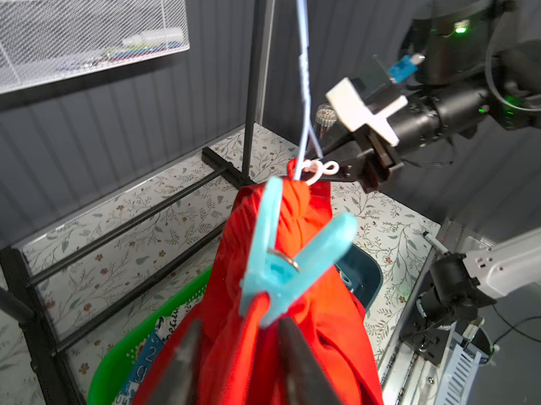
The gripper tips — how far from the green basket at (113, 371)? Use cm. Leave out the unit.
38.1
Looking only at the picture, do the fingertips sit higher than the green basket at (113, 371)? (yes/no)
yes
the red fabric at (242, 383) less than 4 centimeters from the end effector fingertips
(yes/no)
yes
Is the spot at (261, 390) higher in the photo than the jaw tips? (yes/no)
no
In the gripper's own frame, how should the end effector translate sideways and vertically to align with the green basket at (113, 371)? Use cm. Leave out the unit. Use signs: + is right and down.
(-18.5, 29.7)
